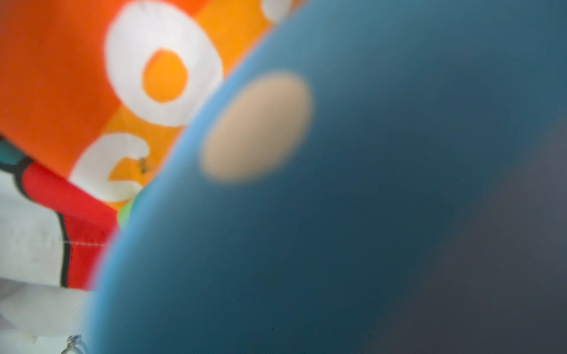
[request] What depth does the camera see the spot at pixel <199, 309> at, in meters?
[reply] 0.074
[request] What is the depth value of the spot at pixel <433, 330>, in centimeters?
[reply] 6.2
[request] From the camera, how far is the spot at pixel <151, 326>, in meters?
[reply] 0.075
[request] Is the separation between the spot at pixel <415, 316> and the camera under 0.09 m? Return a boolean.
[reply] True
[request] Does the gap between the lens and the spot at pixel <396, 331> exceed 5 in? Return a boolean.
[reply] False
